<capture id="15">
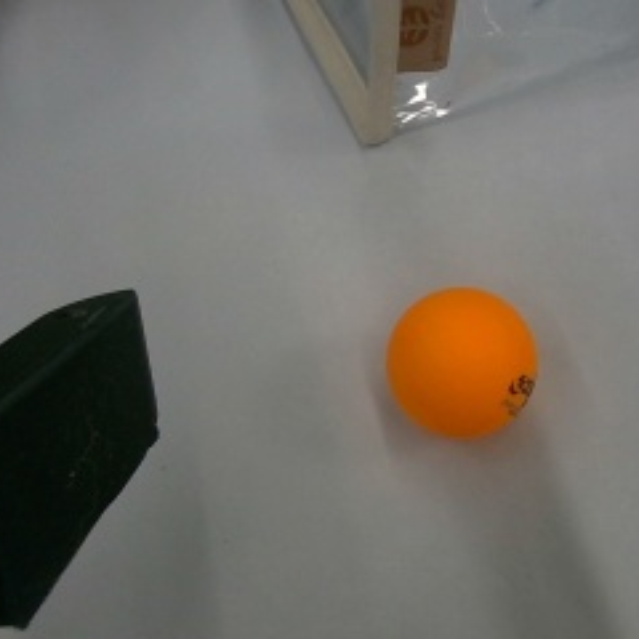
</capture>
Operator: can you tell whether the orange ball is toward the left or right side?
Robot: right
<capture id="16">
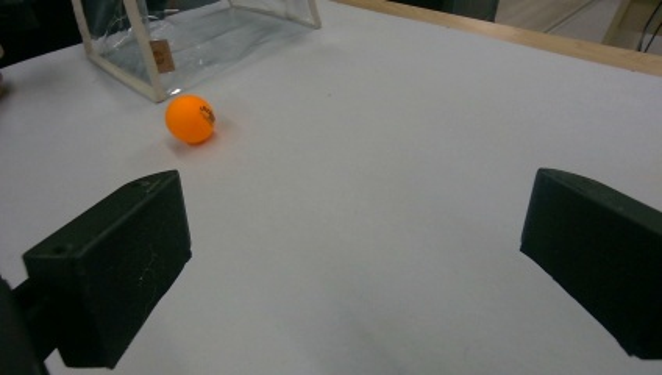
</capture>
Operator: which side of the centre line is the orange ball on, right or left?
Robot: left
